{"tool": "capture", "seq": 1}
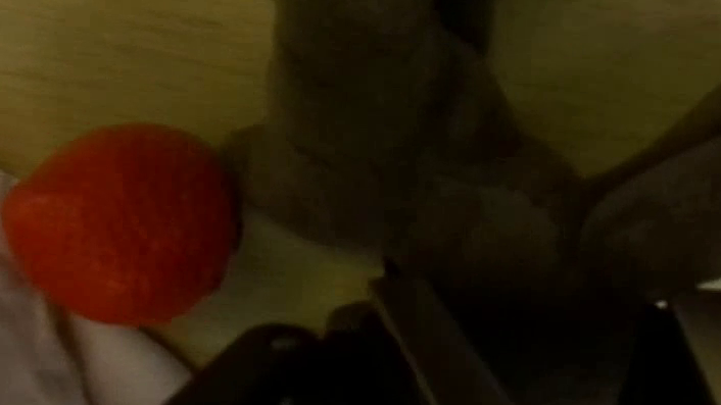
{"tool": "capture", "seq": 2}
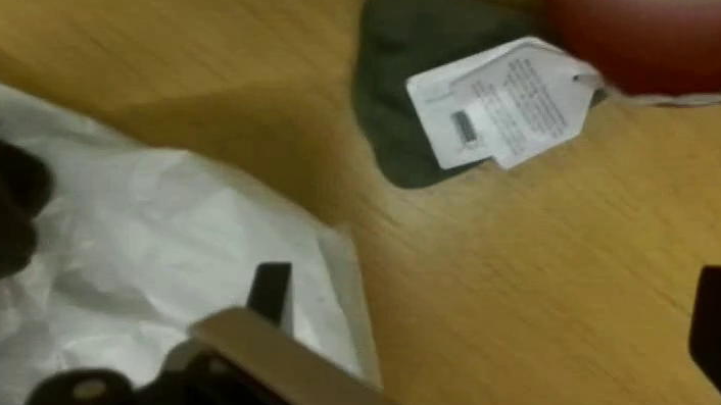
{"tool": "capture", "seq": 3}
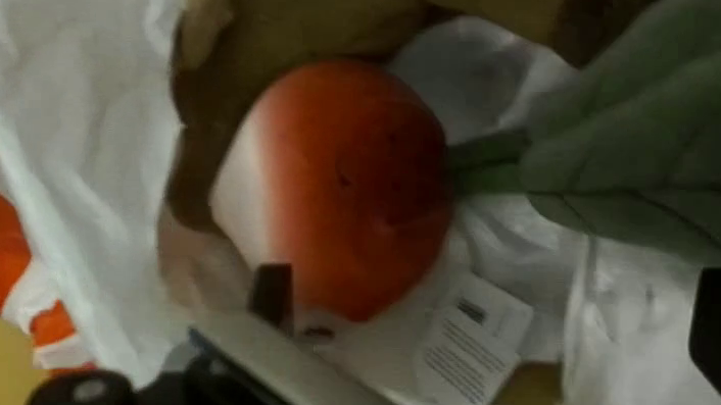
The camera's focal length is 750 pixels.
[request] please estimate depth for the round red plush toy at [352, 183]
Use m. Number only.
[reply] 0.220
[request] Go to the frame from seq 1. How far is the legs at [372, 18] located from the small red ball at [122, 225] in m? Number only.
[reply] 0.061
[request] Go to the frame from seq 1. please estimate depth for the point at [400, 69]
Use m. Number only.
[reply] 0.132
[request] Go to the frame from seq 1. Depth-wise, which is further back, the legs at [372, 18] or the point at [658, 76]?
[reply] point at [658, 76]
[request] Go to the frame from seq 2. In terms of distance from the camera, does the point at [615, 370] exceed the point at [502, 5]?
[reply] yep
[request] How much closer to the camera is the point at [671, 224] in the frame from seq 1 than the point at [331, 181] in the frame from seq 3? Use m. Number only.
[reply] 0.095
